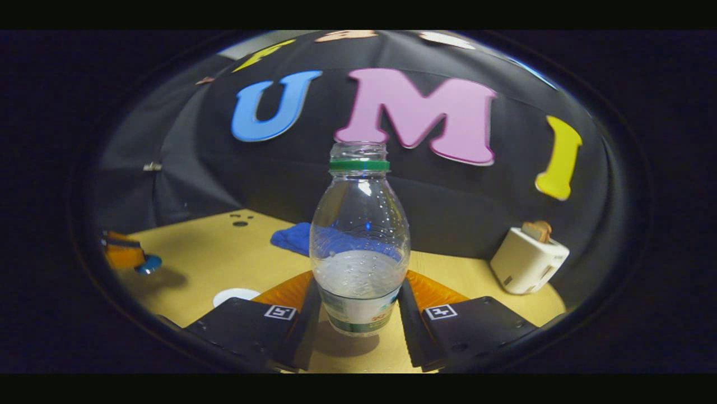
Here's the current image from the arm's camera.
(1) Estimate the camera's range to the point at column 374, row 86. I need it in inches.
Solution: ~15.7 inches.
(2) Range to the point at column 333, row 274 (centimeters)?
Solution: ~10.1 centimeters.
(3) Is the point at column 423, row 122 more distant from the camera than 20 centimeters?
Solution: Yep.
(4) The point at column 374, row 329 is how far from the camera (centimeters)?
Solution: ~12.3 centimeters.
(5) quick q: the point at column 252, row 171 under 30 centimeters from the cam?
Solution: Nope.
